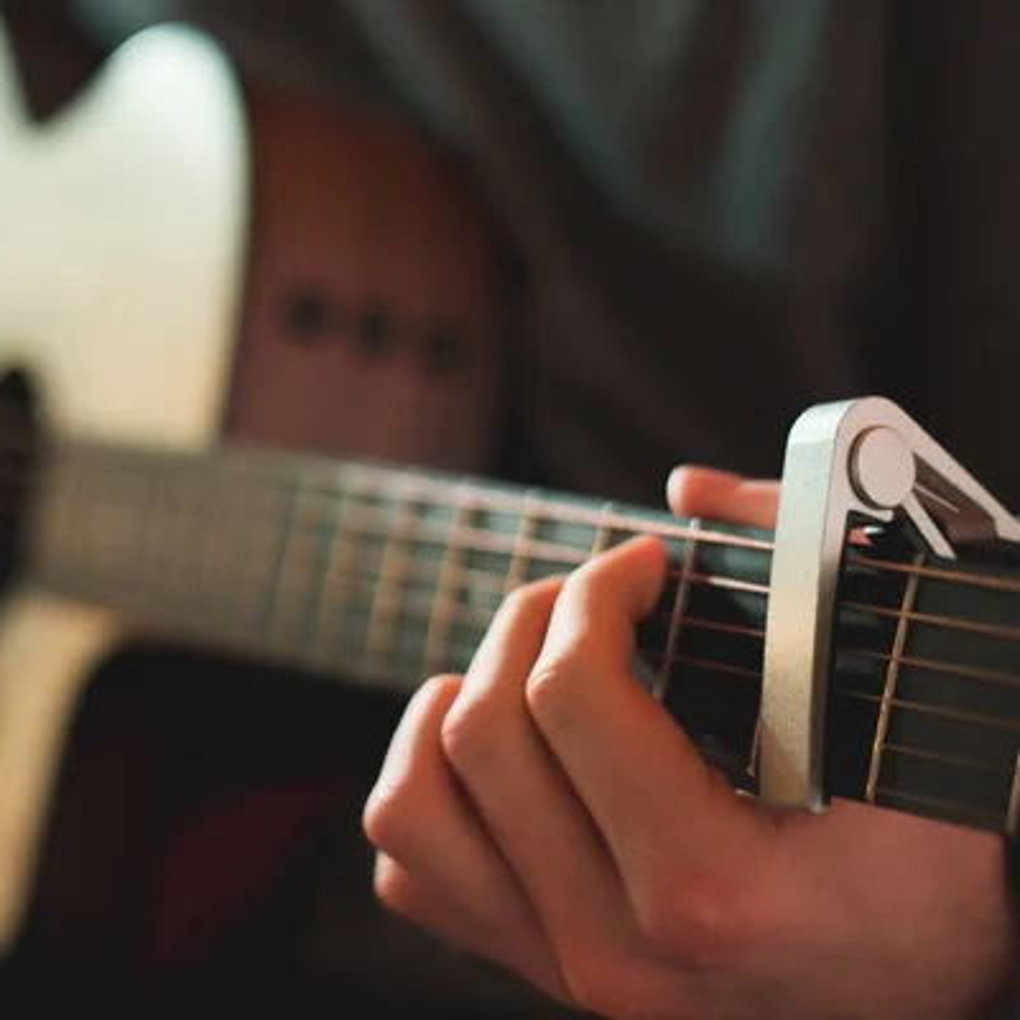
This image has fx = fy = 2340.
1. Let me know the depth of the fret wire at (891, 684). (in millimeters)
Roughly 407 mm.
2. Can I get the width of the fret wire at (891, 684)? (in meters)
Roughly 0.002 m.
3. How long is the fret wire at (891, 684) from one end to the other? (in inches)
Roughly 1.7 in.
